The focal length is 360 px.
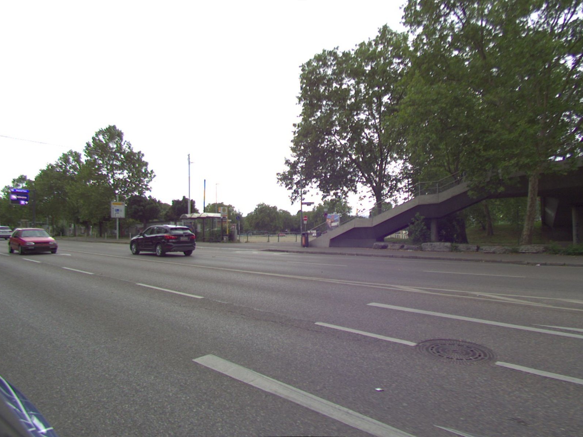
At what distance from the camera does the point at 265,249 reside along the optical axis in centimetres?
2523

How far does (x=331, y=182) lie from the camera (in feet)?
100

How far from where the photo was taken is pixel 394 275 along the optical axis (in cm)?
1070

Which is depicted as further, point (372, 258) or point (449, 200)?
point (449, 200)

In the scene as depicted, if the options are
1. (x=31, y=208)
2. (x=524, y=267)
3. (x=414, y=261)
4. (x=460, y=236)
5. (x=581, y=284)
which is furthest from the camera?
(x=31, y=208)

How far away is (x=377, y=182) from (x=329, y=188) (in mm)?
5165

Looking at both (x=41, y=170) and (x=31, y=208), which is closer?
(x=41, y=170)

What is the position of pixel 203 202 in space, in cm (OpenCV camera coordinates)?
(-948, -173, 3991)

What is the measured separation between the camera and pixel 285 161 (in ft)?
102

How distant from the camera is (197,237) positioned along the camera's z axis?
1803 cm

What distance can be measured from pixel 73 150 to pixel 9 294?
61200mm

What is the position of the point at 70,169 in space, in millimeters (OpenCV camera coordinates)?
(-34752, -7446, 58464)

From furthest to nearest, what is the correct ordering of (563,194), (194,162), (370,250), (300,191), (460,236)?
1. (194,162)
2. (300,191)
3. (460,236)
4. (563,194)
5. (370,250)

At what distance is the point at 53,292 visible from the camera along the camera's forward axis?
817cm

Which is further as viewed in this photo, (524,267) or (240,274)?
(524,267)

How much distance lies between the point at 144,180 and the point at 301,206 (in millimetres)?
28766

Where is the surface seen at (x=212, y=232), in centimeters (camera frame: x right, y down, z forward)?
(-770, 136, 3589)

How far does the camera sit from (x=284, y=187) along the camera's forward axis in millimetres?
31942

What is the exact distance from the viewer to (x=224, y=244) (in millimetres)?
31720

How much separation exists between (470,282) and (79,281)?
10225 millimetres

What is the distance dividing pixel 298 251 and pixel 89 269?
13.0 metres

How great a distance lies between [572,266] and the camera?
13746mm

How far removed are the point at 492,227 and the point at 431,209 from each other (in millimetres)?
29551
